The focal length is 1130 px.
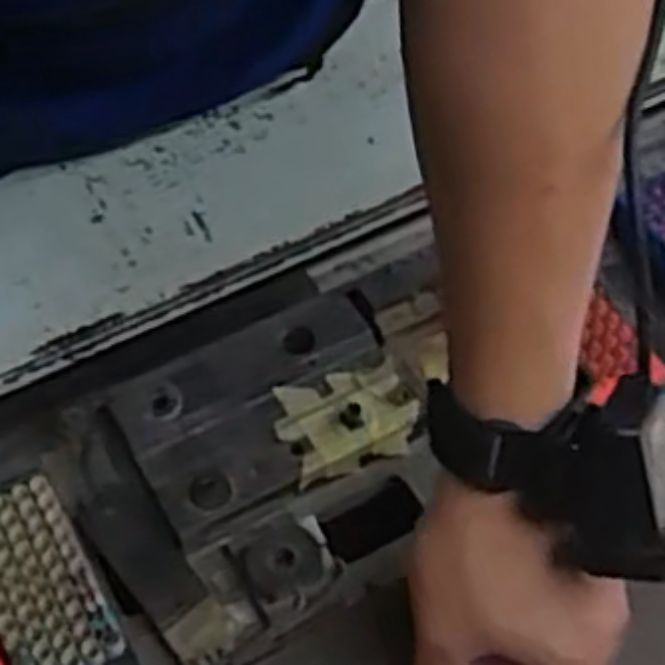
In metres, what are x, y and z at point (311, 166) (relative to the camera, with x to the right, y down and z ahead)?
(-0.013, -0.097, 0.653)

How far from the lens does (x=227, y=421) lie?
2.002 ft

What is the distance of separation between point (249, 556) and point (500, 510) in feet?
0.521

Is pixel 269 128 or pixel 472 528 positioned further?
pixel 269 128

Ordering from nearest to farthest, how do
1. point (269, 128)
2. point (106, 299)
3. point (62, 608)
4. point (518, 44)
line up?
1. point (518, 44)
2. point (62, 608)
3. point (106, 299)
4. point (269, 128)

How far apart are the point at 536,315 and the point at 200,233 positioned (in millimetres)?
256

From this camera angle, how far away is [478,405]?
0.430 m

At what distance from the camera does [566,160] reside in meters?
0.385

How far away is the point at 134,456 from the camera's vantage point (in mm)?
613

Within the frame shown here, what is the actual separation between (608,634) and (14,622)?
26.6cm

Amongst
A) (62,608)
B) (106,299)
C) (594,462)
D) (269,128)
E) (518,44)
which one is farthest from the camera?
(269,128)

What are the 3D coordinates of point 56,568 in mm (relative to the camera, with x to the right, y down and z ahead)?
(-133, 113, 544)

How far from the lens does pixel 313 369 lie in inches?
24.82

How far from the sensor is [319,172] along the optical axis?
2.135 ft

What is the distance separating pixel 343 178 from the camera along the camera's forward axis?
25.52 inches

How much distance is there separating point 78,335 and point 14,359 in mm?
34

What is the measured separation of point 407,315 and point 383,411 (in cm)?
8.2

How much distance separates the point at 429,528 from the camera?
0.456 meters

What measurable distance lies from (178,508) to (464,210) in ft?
0.807

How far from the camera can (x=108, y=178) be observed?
64.1cm

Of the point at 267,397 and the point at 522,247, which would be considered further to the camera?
the point at 267,397

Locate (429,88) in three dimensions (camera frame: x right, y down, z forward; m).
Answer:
(0.034, -0.087, 0.402)

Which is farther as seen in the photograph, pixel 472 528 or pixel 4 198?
pixel 4 198
